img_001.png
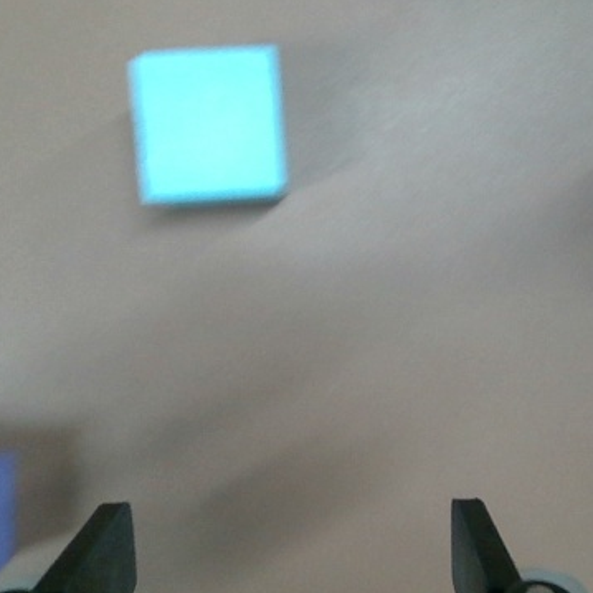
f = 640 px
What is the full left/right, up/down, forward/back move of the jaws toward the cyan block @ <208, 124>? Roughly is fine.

Left: 2 inches, up: 5 inches and forward: 5 inches

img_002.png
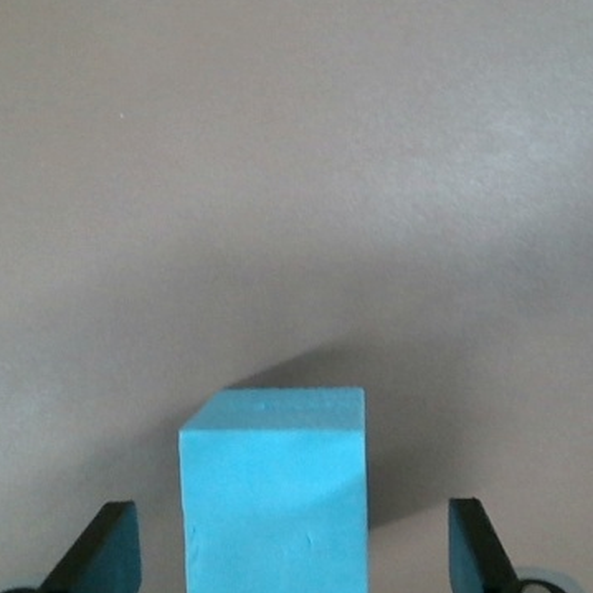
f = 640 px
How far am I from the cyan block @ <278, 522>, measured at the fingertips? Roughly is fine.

2 inches

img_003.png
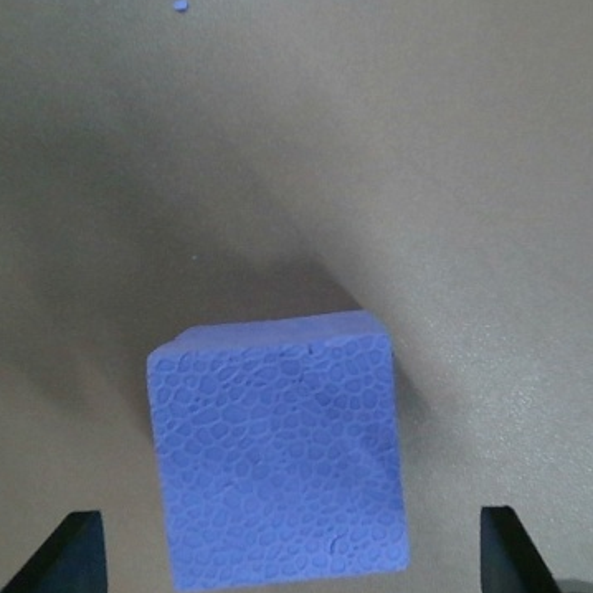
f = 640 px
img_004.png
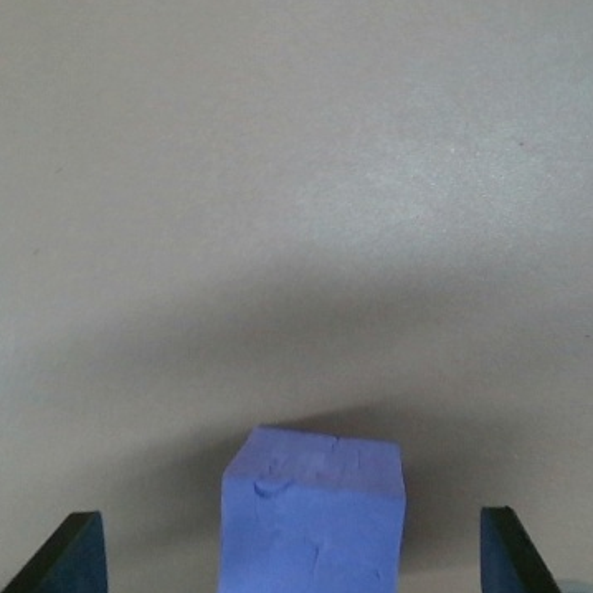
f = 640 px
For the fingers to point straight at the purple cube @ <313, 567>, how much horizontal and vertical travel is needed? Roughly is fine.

Right: 0 inches and down: 2 inches

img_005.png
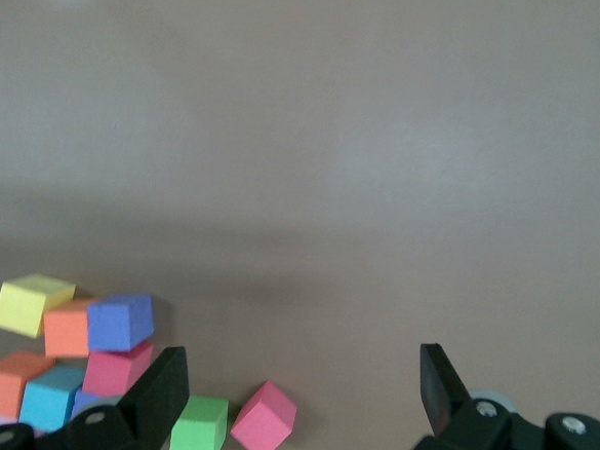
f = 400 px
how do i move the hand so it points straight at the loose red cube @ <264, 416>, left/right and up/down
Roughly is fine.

Left: 3 inches and down: 10 inches

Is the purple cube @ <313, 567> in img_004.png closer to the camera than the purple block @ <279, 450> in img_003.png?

No

